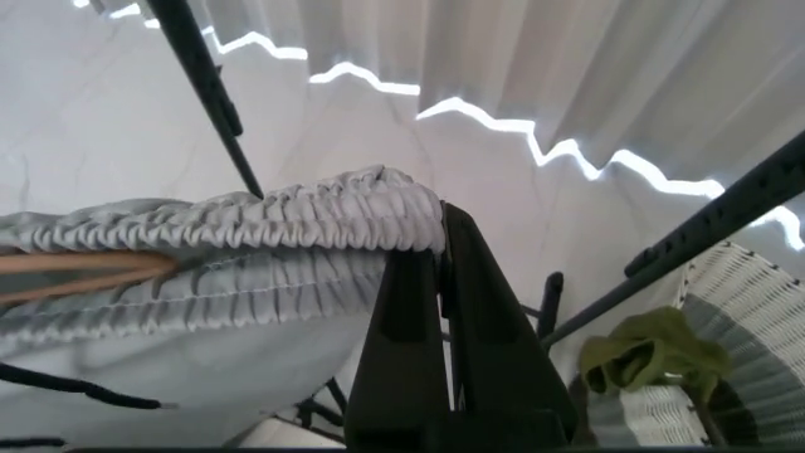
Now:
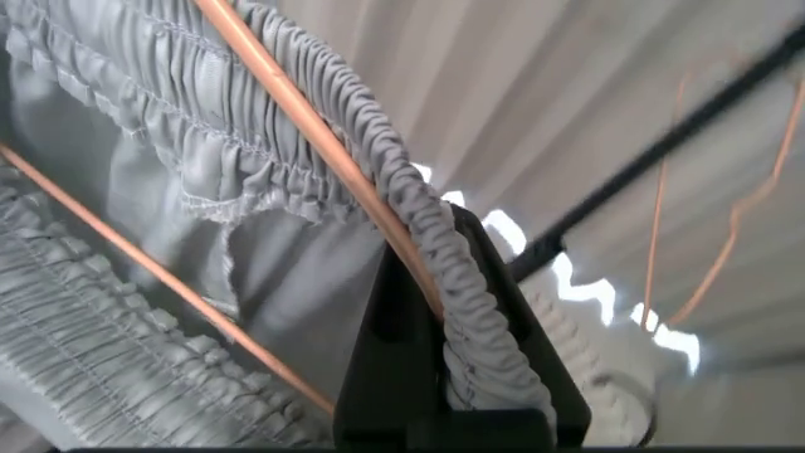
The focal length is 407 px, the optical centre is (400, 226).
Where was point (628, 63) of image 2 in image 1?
out of view
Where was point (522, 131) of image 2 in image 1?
[655, 37]
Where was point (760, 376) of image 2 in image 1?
out of view
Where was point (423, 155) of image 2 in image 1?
[527, 102]
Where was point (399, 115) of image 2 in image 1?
[491, 63]
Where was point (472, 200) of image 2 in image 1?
[596, 140]
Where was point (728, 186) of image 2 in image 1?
out of view
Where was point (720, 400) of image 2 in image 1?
out of view
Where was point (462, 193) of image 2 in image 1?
[581, 134]
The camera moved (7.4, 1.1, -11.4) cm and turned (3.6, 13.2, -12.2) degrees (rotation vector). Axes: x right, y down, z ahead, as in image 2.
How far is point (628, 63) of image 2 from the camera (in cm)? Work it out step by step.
In image 1: out of view, so can't triangulate
Depth ~ 91.0 cm
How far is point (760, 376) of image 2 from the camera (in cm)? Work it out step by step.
In image 1: out of view, so can't triangulate
Depth ~ 117.7 cm
